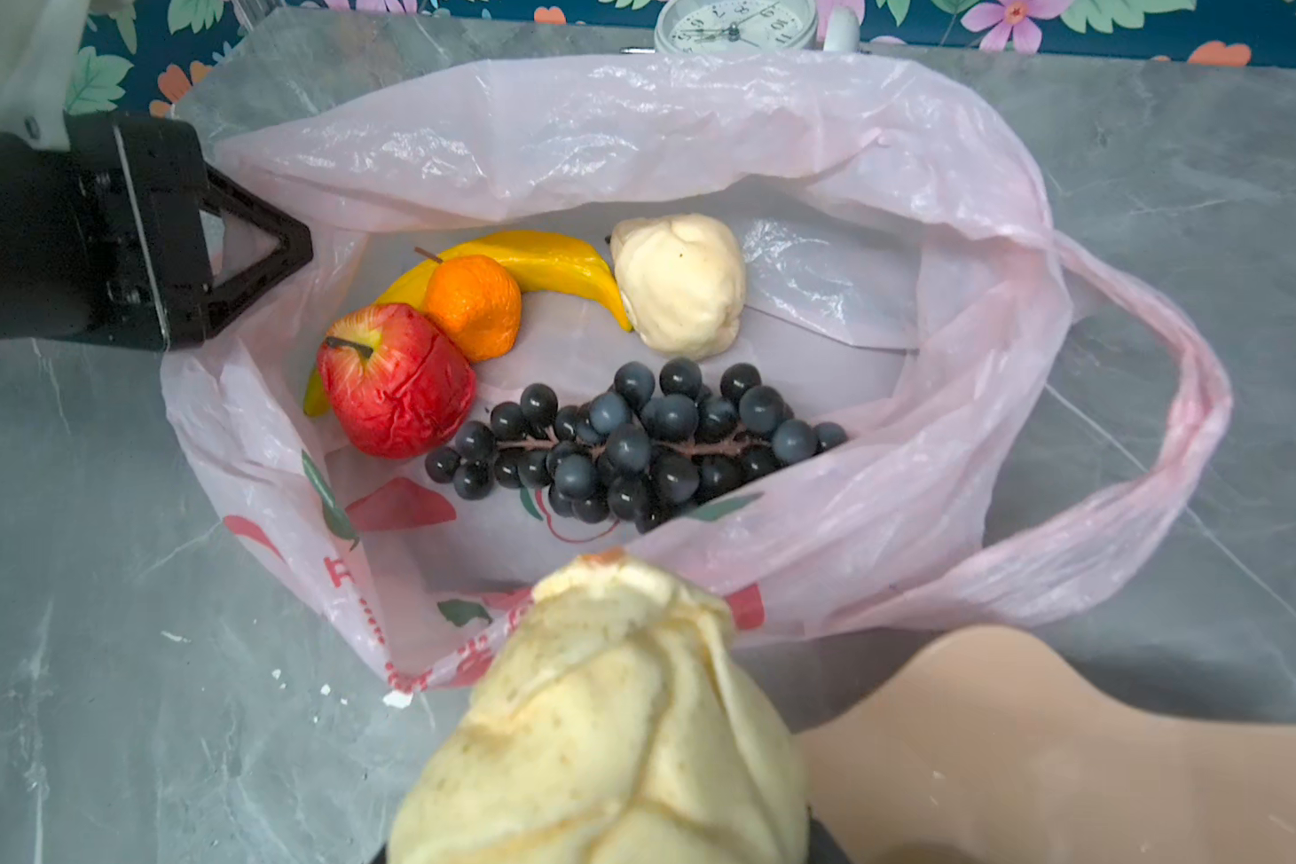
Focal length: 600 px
Judging by the image, how wide do you think the red apple seen at (394, 372) is?
A. 65 millimetres
B. 138 millimetres
-> A. 65 millimetres
How do the red apple seen at (394, 372) and the yellow banana seen at (553, 261) compare, which is closer to the camera?
A. the red apple
B. the yellow banana
-> A. the red apple
how far away is the pink plastic bag seen at (873, 184) from the camera in this shot
A. 222 millimetres
B. 442 millimetres
-> A. 222 millimetres
